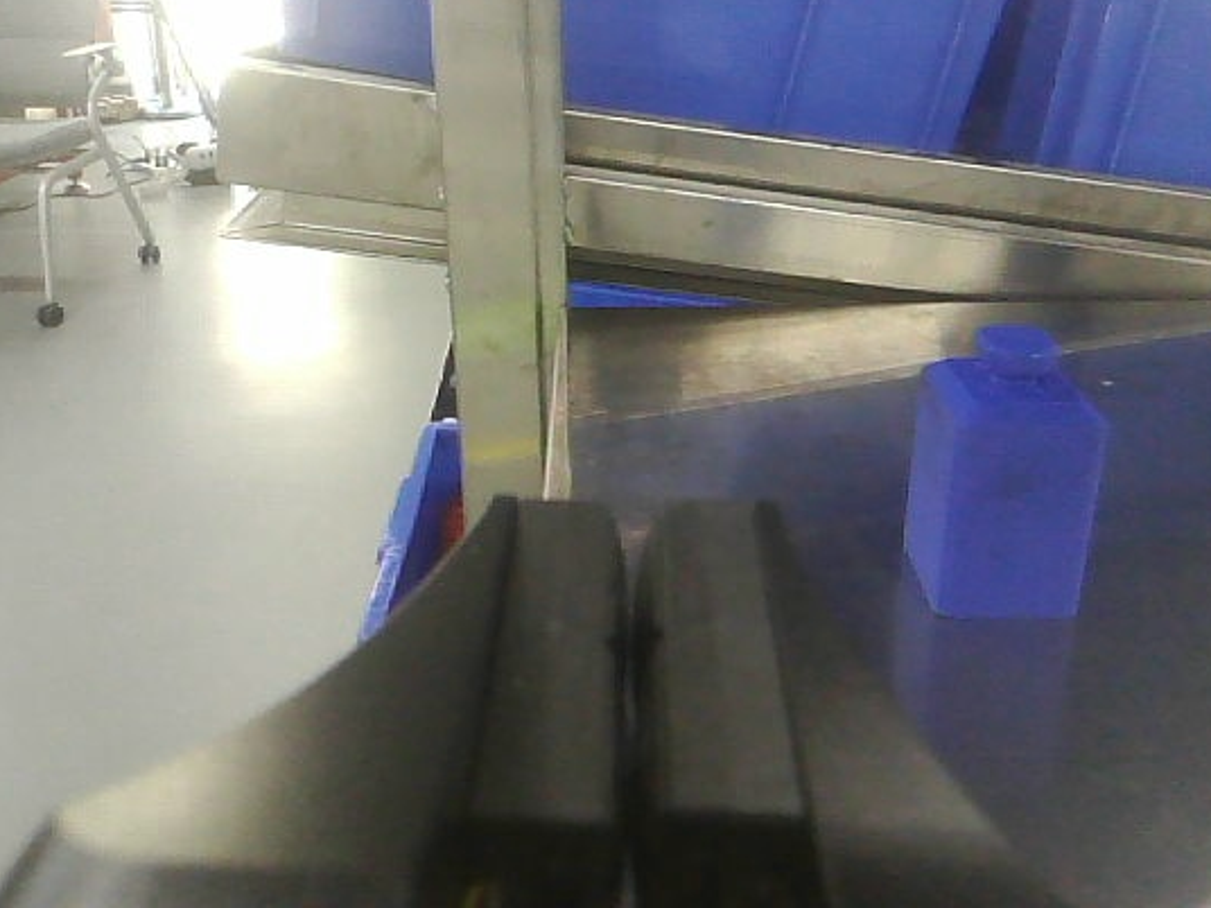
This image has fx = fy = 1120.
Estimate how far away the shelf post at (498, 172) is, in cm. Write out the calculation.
Actual span ≈ 6.1 cm
Endpoints: (443, 174), (563, 170)
Span in the image = √((563 - 443)² + (174 - 170)²) = 120 px
Distance = focal length · actual span / span in the image = 1120 · 6.1 / 120 = 56.9 cm
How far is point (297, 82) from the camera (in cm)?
60.2
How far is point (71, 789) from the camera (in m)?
1.247
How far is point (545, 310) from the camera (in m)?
0.595
